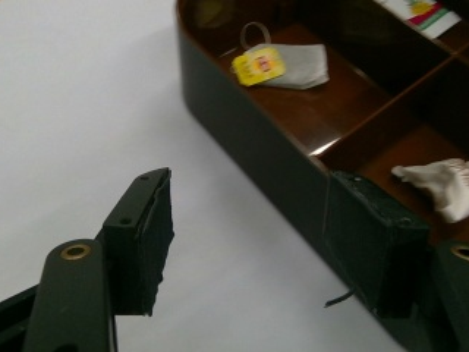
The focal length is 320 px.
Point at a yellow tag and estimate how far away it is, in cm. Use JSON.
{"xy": [258, 66], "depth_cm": 22.4}
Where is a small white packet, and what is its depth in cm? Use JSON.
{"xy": [450, 178], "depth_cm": 16.4}
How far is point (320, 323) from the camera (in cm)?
16.1
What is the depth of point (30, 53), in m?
0.233
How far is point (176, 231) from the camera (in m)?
0.179
